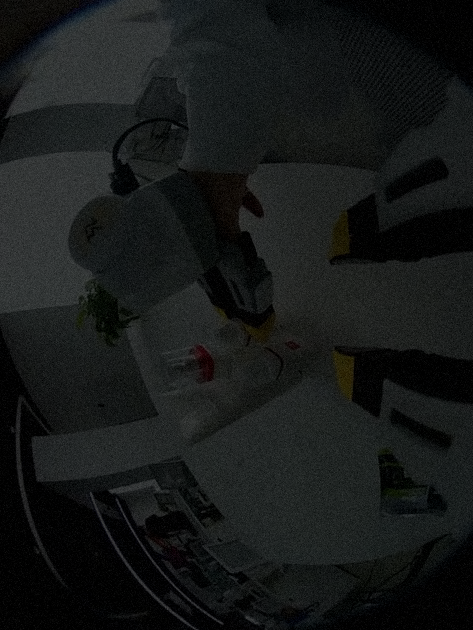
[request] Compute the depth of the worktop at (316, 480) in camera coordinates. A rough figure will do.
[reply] Around 241mm.
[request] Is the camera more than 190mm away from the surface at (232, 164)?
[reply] Nope.
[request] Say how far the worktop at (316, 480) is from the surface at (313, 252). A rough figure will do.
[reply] Around 356mm.
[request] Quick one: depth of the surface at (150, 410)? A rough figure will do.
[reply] Around 3155mm.
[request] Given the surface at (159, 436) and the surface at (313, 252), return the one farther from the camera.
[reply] The surface at (159, 436).
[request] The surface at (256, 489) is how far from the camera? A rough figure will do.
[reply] Around 373mm.
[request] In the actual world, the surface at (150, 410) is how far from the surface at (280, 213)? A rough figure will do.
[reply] Around 3798mm.
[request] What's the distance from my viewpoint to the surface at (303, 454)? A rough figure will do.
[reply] Around 263mm.
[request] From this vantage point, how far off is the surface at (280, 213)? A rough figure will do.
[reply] Around 262mm.
